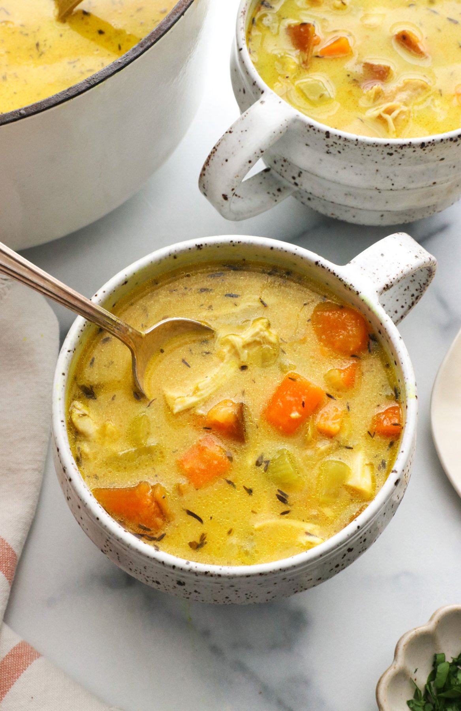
Q: Does the white speckled soup mug seen at (354, 285) fit in 0.06 m of space side to side?
A: No
Q: Checking: how far is the white speckled soup mug seen at (354, 285) from my camera right now?
A: 0.433 m
Q: Along the viewing direction, how far away is the diced carrot chunk seen at (135, 505)?
A: 0.413 m
Q: Jaw opening for the shredded chicken piece seen at (232, 360)?
A: 0.014 m
Q: Please report the distance between the lens and the shredded chicken piece seen at (232, 360).
A: 0.440 m
Q: how long is the diced carrot chunk seen at (135, 505) actually, not in the image
A: 0.025 m
